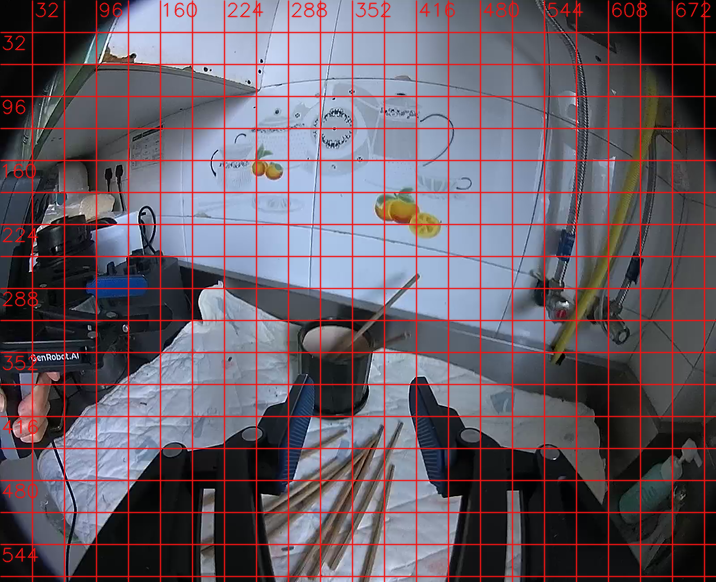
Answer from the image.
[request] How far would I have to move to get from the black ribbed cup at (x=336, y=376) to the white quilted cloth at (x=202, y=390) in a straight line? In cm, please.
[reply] 23.2
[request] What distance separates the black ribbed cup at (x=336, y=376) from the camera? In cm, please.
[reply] 33.9
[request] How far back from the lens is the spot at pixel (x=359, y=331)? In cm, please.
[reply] 38.9
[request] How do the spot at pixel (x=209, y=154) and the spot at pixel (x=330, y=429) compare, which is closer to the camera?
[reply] spot at pixel (x=330, y=429)
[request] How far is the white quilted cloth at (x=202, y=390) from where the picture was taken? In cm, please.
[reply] 37.6
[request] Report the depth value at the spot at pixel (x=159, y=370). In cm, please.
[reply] 38.8
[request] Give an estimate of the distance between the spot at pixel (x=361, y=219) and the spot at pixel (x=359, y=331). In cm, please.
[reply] 16.8
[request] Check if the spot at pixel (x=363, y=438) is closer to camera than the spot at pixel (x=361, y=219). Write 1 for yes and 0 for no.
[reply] 1
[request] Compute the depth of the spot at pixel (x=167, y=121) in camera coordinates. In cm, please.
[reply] 39.6
